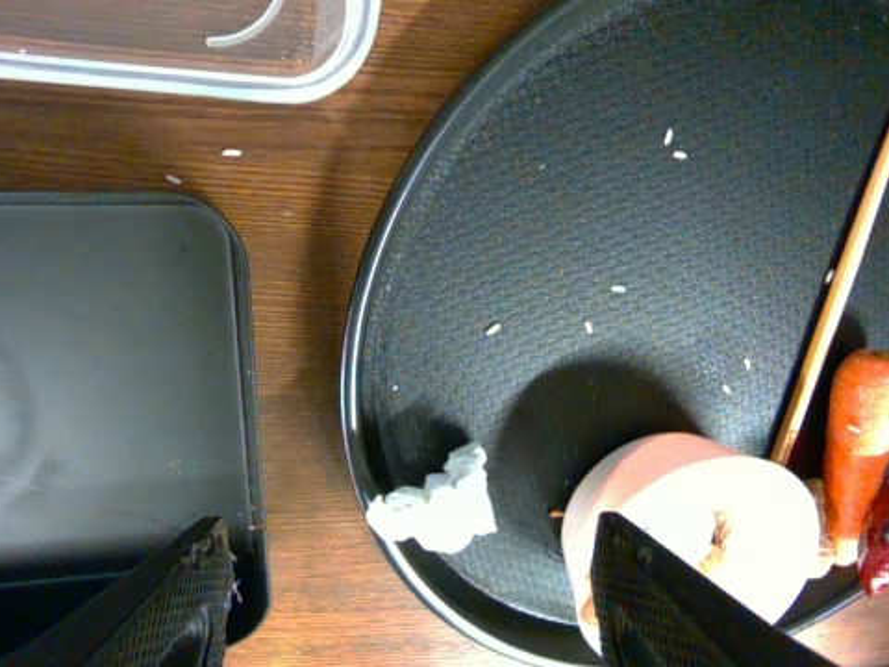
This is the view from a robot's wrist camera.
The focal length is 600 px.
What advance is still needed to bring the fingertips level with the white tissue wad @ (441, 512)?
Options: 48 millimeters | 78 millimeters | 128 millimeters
128 millimeters
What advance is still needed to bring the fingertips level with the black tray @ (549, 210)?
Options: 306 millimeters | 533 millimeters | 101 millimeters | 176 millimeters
176 millimeters
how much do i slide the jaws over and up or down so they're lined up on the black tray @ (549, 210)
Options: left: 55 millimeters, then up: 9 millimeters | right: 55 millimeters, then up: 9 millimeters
right: 55 millimeters, then up: 9 millimeters
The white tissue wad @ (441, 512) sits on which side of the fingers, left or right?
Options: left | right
right
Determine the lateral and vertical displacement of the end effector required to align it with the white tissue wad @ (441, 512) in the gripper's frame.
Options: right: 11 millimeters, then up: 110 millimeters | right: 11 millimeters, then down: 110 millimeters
right: 11 millimeters, then down: 110 millimeters
